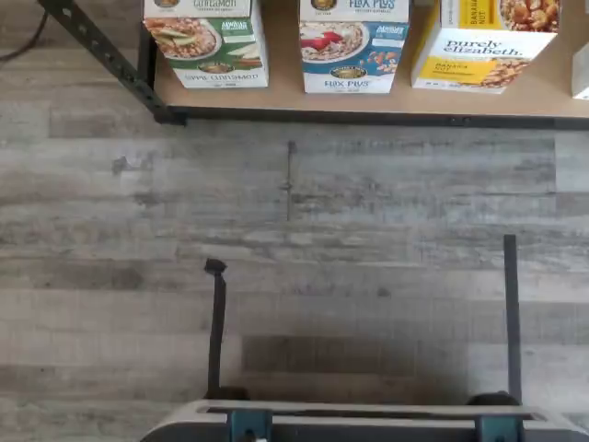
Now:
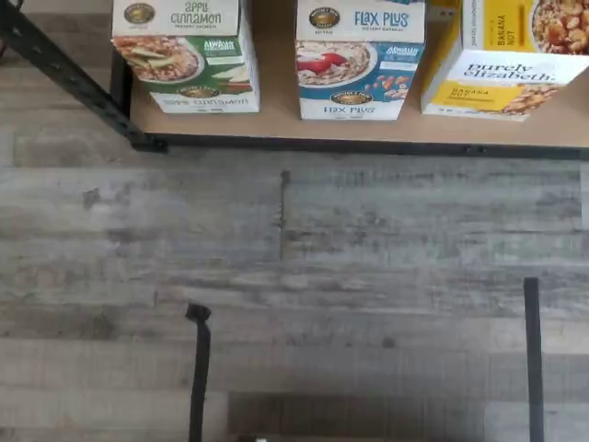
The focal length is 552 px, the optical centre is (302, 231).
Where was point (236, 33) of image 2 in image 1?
[248, 15]
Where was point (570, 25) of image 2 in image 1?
[532, 6]
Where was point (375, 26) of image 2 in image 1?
[367, 8]
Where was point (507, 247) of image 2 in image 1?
[488, 207]
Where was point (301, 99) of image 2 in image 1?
[305, 74]
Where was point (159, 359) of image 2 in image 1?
[181, 307]
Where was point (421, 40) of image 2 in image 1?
[405, 20]
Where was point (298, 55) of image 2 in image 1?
[301, 34]
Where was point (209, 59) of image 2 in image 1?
[225, 38]
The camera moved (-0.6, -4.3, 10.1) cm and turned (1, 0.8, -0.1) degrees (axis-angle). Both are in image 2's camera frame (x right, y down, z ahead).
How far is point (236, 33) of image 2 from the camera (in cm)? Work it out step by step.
Same point in image 1: (248, 15)
Lens distortion: small
With the camera's turn undone = (248, 15) rotated by (-1, -0.8, 0.1) degrees = (241, 26)
Shift in y = 26 - 33 = -7 px, too small to triangulate
Depth by eye ≈ 54.0 cm
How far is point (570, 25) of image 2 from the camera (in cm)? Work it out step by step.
Same point in image 1: (532, 6)
Lens distortion: small
With the camera's turn undone = (532, 6) rotated by (-1, -0.8, 0.1) degrees = (522, 19)
Shift in x = 522 - 570 = -48 px
Pixels from centre = 522 - 302 = 220 px
Depth = (focal length · move right - pixels from centre · move ahead) / shift = (552 · (-0.6) - 220 · 10.1) / (-48) = (-331.2 - 2222) / (-48) = -2553.2 / (-48) = 53.2 cm
